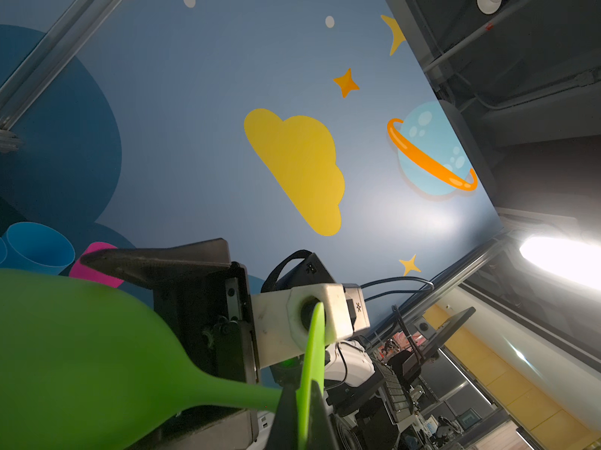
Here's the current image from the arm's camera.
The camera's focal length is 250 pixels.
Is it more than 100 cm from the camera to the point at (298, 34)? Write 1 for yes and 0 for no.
0
